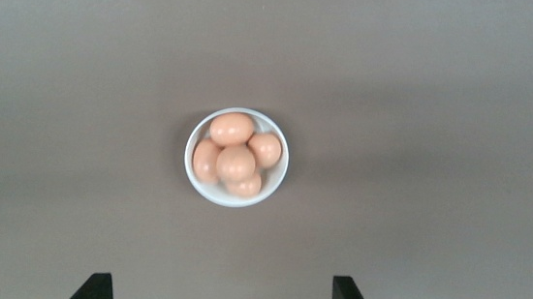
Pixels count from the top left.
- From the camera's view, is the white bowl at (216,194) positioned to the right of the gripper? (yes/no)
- No.
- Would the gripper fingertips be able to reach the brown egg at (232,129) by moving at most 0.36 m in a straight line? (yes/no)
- Yes.
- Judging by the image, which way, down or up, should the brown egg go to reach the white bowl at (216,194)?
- Down.
